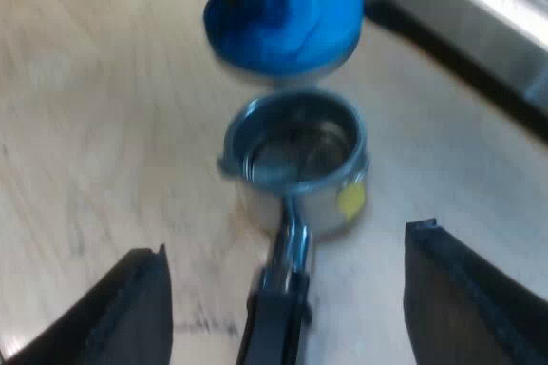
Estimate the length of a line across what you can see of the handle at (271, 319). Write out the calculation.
Physical size ~ 2.0 cm
Endpoints: (248, 315), (302, 325)
Size in the image = sqrt((302 - 248)**2 + (325 - 315)**2) = 55 px
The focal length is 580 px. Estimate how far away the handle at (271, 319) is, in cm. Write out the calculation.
Distance = focal length * physical size / size in the image = 580 * 2.0 / 55 = 21.1 cm
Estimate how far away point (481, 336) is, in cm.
8.5
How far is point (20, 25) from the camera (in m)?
0.352
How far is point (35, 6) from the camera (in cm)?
36.2
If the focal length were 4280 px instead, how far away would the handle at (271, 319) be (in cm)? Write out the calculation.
Distance = focal length * physical size / size in the image = 4280 * 2.0 / 55 = 155.6 cm
